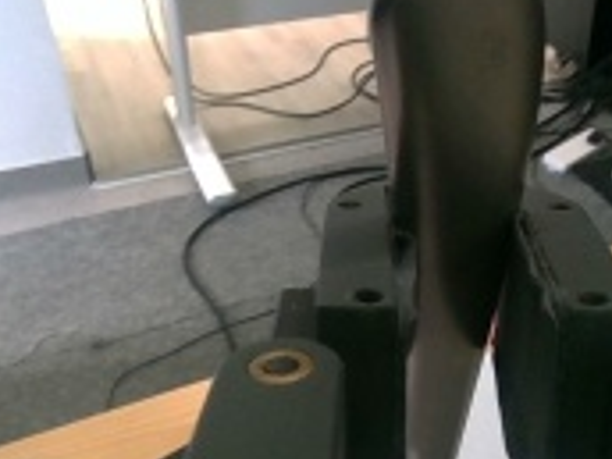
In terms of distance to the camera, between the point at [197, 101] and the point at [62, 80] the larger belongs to the point at [197, 101].
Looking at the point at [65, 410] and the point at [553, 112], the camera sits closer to the point at [65, 410].
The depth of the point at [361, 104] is 7.1 feet.
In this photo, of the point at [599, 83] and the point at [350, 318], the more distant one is the point at [599, 83].
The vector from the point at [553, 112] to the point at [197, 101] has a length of 3.2 feet.
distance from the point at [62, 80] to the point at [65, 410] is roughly 2.4 feet
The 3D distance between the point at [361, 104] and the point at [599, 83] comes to 2.1 feet.
